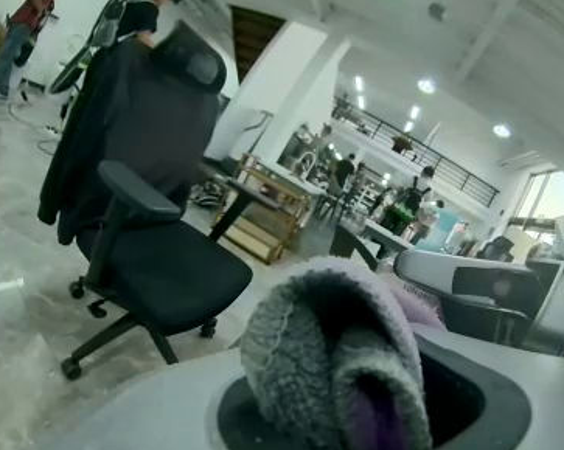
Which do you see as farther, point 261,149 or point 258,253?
point 261,149

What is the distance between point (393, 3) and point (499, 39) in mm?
1173

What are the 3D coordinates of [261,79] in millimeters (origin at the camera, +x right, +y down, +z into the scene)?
(-388, -2029, 3102)

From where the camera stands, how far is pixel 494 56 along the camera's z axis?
1.343 meters

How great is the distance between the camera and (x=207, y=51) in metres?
0.810

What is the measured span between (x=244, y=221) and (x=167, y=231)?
1580 millimetres

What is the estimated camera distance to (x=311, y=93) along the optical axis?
2594 millimetres

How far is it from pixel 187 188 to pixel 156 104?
0.381 metres

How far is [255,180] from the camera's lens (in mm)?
2636

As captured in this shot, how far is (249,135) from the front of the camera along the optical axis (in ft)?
10.876

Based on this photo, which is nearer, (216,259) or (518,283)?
(518,283)

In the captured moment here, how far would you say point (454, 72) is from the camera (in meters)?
1.894

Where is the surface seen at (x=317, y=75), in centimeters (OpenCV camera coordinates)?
(32.6, -176.4, 247.1)

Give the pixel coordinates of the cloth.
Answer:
[323, 346]

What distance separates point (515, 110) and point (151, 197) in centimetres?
340.0

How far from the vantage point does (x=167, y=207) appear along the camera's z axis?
474mm

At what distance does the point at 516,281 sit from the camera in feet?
0.330

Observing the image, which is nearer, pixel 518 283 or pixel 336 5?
pixel 518 283
